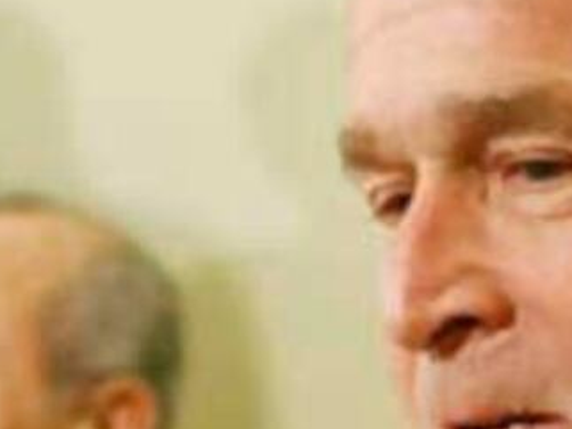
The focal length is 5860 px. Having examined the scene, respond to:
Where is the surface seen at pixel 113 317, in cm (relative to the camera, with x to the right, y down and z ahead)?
(-16, 10, 554)

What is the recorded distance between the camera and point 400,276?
2230 mm

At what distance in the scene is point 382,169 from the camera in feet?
7.55

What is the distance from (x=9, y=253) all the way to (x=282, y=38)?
1562mm

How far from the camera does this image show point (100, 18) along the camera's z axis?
749cm

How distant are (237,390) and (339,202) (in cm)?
50

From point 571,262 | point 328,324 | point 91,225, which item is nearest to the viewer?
point 571,262

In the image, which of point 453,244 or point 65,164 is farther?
point 65,164

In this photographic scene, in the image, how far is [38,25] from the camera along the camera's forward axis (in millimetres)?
7683

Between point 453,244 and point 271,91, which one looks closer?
point 453,244

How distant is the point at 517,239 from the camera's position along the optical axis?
2.21 metres

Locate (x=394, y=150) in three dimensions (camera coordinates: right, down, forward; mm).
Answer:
(42, -25, 2267)

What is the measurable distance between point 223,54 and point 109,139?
1.18ft

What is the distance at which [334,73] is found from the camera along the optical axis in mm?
7000

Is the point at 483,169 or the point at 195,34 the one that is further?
the point at 195,34

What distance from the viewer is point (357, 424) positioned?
23.2ft

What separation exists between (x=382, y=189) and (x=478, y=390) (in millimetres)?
145

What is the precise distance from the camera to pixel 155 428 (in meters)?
5.51

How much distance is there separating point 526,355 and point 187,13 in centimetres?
514

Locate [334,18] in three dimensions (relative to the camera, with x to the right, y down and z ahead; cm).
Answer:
(6, -23, 697)

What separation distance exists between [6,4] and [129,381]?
7.52 feet

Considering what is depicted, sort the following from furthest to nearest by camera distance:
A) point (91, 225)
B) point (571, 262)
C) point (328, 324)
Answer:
point (328, 324), point (91, 225), point (571, 262)

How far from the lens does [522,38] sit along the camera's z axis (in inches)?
86.8
